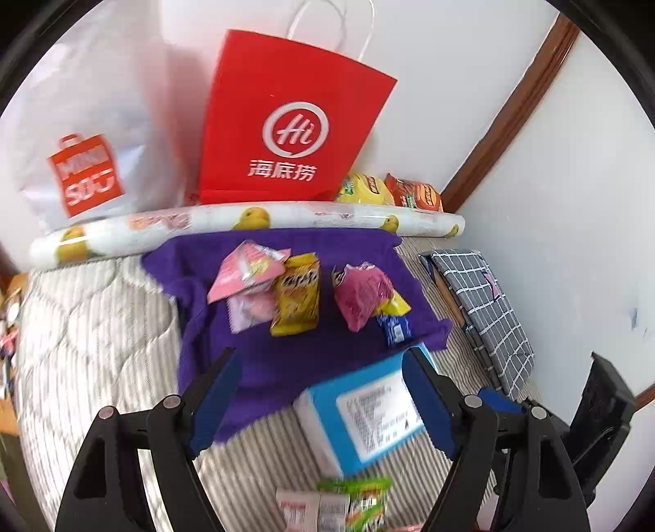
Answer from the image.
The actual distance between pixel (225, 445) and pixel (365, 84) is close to 43.4 centimetres.
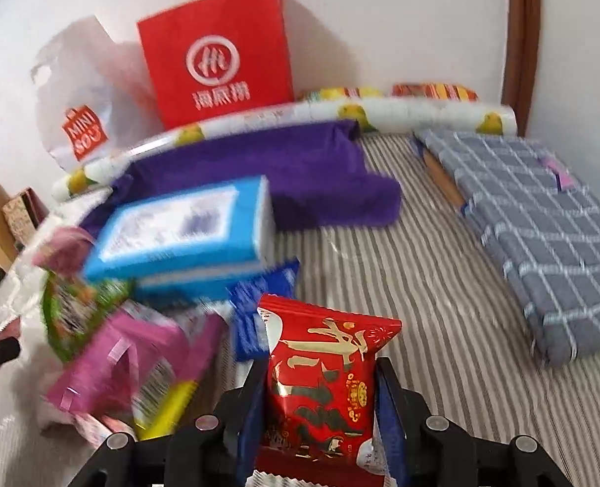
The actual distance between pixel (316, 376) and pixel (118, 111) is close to 54.5 centimetres.
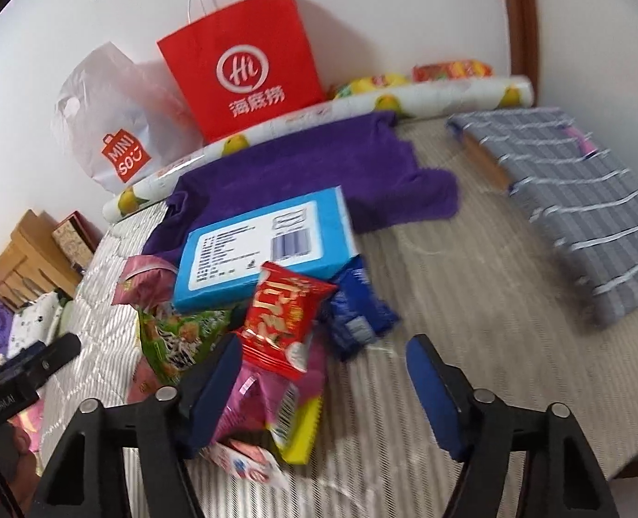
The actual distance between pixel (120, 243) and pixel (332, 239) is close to 44.0 centimetres.
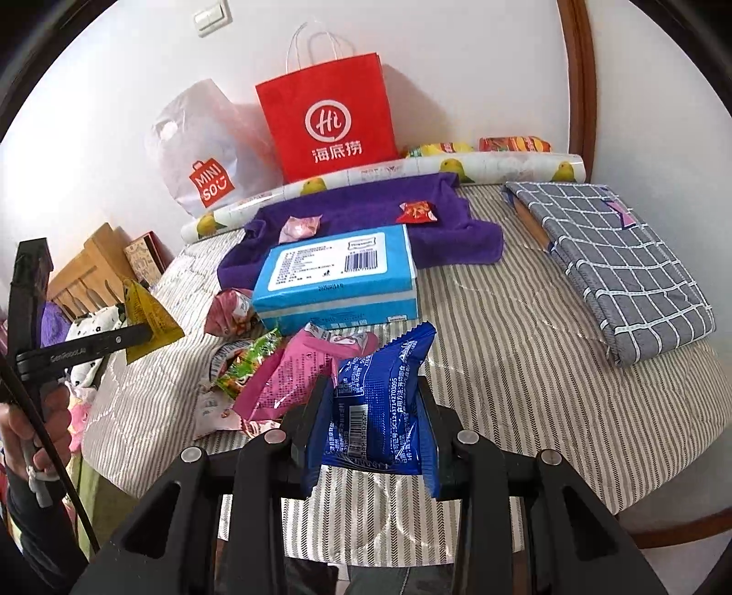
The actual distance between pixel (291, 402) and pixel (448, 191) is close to 36.5 centimetres.
